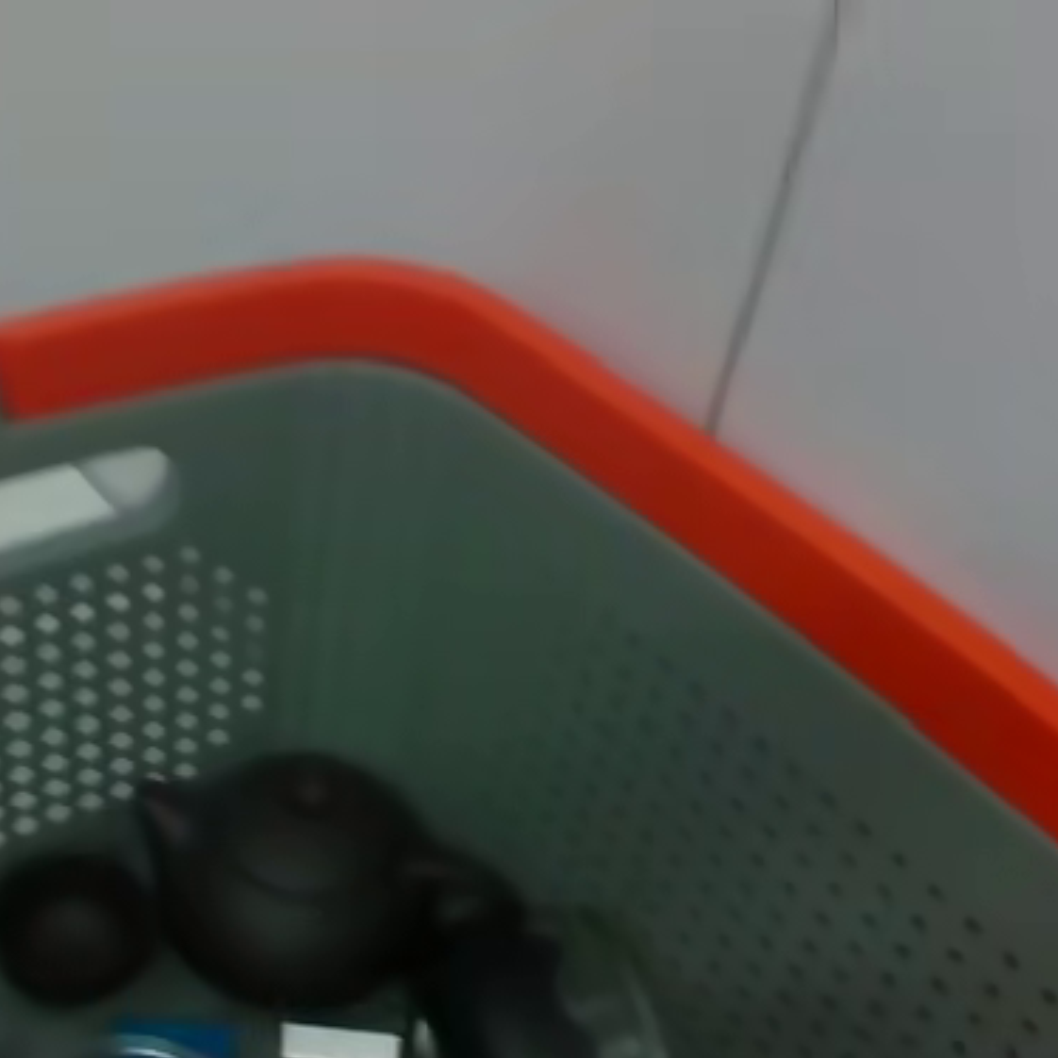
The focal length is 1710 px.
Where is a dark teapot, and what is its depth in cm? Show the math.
Location: (306, 884)
Endpoints: (161, 912), (437, 851)
Size in pixels = √((437 − 161)² + (912 − 851)²) = 283 px
Physical size ≈ 8.0 cm
Depth = focal length × physical size / size in pixels = 1710 × 8.0 / 283 = 48.3 cm
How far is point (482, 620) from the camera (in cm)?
45.6
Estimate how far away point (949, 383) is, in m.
0.343
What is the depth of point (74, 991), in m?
0.479
